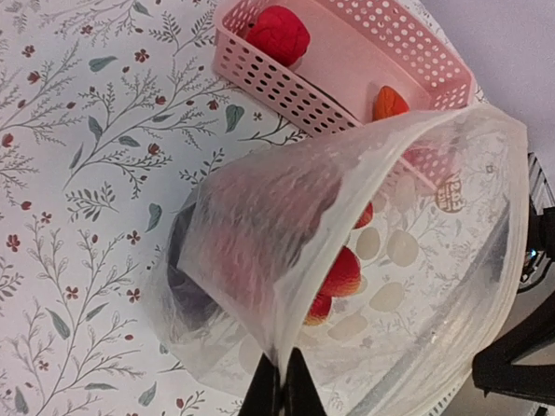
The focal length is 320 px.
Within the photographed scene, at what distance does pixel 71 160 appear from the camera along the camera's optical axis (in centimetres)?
26.4

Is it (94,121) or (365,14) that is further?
(365,14)

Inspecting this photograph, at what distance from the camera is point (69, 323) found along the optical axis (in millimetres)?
246

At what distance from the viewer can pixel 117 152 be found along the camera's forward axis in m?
0.280

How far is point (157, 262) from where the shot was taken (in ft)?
0.926

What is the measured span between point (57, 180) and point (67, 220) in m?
0.041

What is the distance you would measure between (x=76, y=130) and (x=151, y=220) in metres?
0.122

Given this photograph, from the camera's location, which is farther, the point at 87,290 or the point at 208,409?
the point at 208,409

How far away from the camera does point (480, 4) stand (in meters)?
0.415

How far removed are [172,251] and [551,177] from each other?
0.774m

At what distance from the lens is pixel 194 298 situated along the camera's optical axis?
28.6cm

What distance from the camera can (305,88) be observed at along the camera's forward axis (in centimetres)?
26.8

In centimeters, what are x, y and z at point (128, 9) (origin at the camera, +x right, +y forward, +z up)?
(-17.7, 29.6, 23.1)

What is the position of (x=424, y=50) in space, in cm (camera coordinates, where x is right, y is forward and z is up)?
(20.0, 36.3, 21.2)

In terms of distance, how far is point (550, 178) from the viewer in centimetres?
54.0

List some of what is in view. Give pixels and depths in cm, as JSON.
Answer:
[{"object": "red round fruit", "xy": [277, 34], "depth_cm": 28.6}, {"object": "dark purple eggplant", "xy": [192, 298], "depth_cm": 28.5}]

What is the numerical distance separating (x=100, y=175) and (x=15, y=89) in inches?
5.94

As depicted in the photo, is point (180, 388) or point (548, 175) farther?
point (548, 175)
